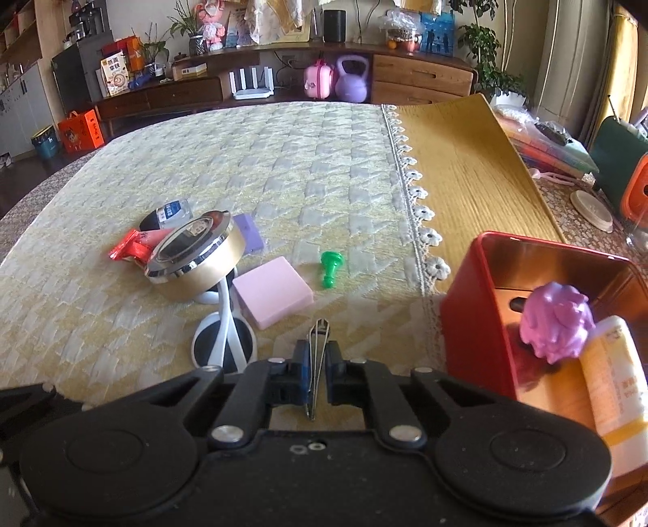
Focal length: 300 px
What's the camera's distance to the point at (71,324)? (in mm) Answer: approx. 190 mm
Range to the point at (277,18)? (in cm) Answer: approx. 122.7 cm
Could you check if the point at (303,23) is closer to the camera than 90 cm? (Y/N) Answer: N
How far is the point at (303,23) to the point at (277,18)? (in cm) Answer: approx. 15.6 cm
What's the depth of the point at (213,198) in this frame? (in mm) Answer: approx. 289 mm
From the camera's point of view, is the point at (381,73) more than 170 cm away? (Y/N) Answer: N
